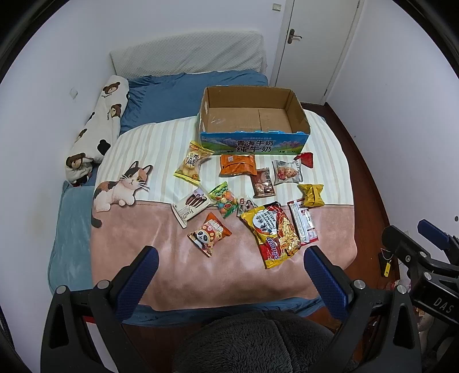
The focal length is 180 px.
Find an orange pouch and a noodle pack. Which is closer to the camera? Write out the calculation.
Orange pouch: pixel (238, 165), depth ≈ 49.5 cm
Noodle pack: pixel (274, 234), depth ≈ 41.3 cm
Compare the depths: 41.3 < 49.5
Closer: noodle pack
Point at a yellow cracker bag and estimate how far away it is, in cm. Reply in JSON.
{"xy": [192, 162], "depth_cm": 48.2}
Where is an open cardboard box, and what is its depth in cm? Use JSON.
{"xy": [254, 145], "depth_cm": 48.3}
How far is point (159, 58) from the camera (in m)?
1.163
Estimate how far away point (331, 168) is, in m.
0.502
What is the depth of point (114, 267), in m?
0.379
